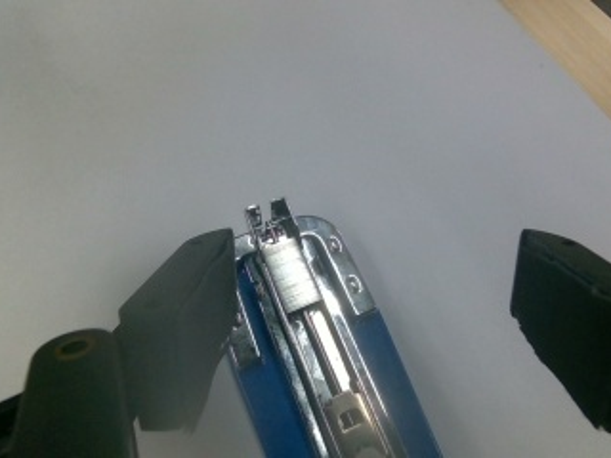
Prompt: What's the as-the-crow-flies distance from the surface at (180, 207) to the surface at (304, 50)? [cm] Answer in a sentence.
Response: Between the surface at (180, 207) and the surface at (304, 50), the distance is 11.6cm.

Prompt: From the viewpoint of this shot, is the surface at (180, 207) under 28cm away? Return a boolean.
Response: True

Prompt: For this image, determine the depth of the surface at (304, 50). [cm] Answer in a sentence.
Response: The surface at (304, 50) lies at roughly 23.3cm from the camera.

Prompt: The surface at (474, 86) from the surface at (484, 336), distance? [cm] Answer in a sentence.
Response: A straight line from the surface at (474, 86) to the surface at (484, 336) would be 13.9cm long.

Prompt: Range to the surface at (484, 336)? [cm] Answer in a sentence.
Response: The depth at the surface at (484, 336) is 15.8cm.

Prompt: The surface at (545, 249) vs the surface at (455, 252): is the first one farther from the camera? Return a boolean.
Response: False

